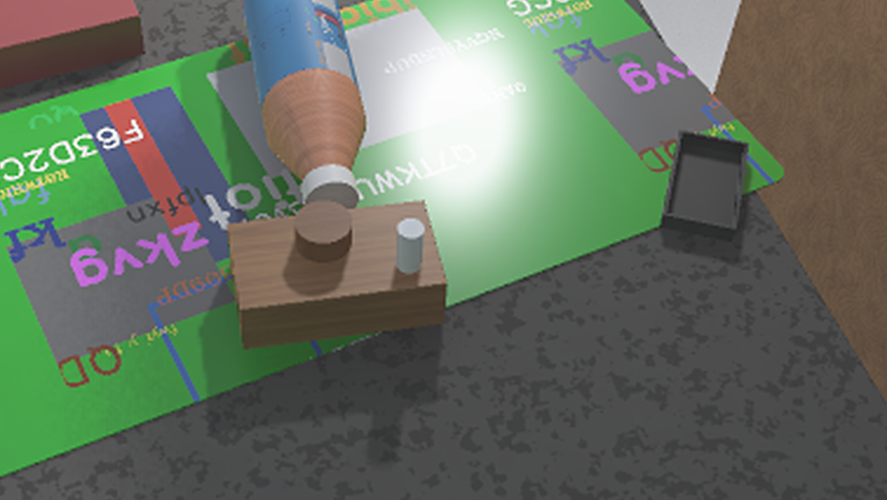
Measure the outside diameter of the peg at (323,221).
about 0.030 m
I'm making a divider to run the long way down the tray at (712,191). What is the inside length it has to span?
about 0.067 m
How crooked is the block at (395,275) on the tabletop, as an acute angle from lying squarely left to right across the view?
about 12°
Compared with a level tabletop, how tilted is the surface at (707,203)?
about 0°
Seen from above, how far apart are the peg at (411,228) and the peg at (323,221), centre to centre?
about 0.047 m
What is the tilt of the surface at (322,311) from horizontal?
about 88°
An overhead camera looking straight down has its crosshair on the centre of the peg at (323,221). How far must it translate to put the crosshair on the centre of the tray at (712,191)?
about 0.230 m
